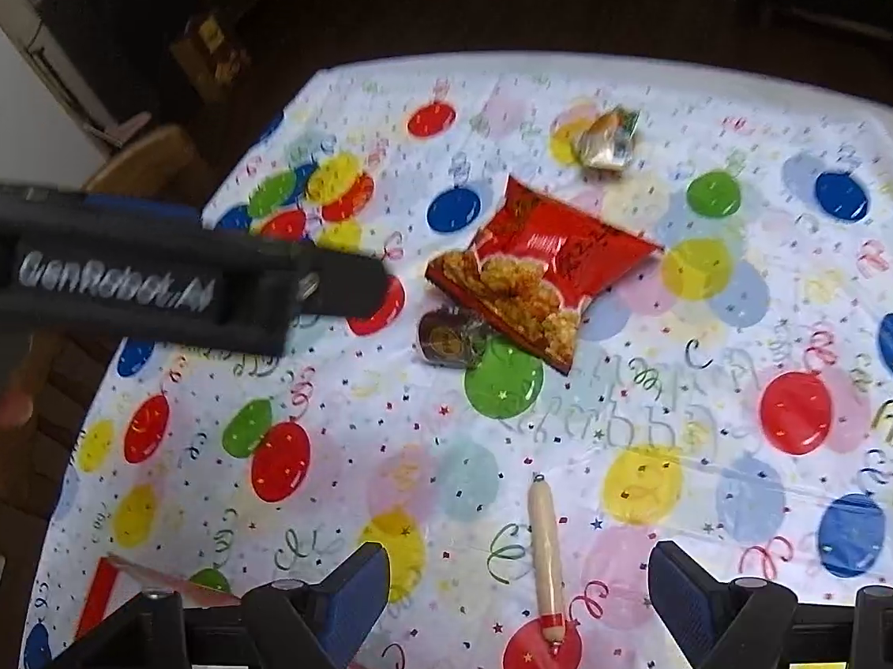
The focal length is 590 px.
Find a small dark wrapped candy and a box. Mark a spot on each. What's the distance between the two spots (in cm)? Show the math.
Small dark wrapped candy: at (452, 341), depth ~ 31.9 cm
Box: at (98, 586), depth ~ 20.8 cm
Difference in the image plane ~ 19.3 cm
Depth difference = 31.9 - 20.8 = 11.1 cm
Total distance = sqrt(difference in the image plane**2 + depth difference**2) = sqrt(19.3**2 + 11.1**2) = 22.3 cm
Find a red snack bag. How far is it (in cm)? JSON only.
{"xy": [538, 267], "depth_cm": 30.3}
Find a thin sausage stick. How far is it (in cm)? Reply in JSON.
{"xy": [546, 566], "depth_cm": 28.5}
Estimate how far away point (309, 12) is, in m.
1.967
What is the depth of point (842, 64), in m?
1.375
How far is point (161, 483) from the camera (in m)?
0.343
